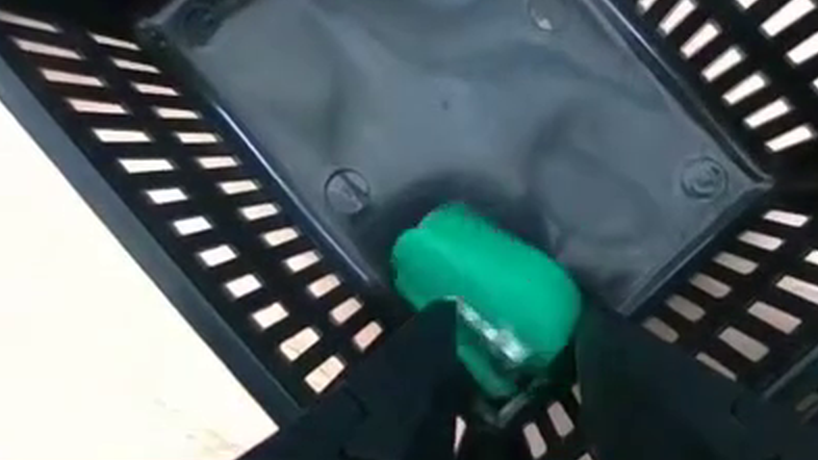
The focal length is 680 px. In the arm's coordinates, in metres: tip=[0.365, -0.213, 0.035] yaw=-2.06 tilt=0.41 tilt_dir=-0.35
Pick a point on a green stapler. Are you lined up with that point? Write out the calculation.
Green stapler: pixel (486, 282)
Going straight down, the gripper lands at: (523, 326)
Offset right in the picture ≈ -0.008 m
Offset up in the picture ≈ 0.008 m
Picture right, in the arm's axes = (cos(yaw), sin(yaw)) = (cos(-2.06), sin(-2.06)) = (-0.470, -0.883)
Picture up, in the arm's axes = (-sin(yaw), cos(yaw)) = (0.883, -0.470)
Move = offset right × picture right + offset up × picture up = -0.008 × (-0.470, -0.883) + 0.008 × (0.883, -0.470) = (0.011, 0.003) m
New position = tip + move = (0.365, -0.213) + (0.011, 0.003) = (0.376, -0.210) m
Length of the move = √(0.011² + 0.003²) = 0.011 m
Lined up (within 0.02 m)? 0.011 < 0.02, so yes
